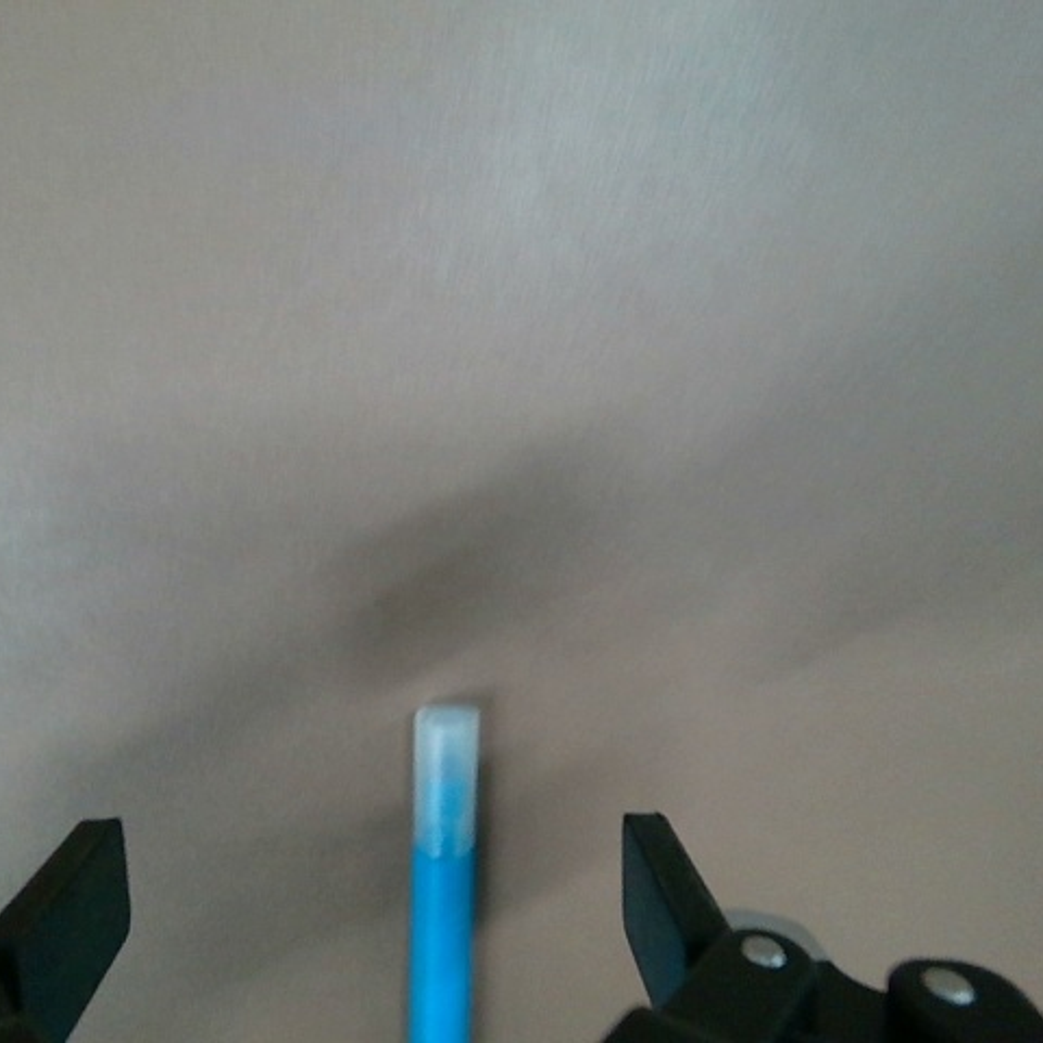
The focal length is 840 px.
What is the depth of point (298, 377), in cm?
19.5
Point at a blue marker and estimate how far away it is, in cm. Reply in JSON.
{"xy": [448, 729], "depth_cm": 20.6}
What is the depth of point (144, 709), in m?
0.21
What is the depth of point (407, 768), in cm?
21.4
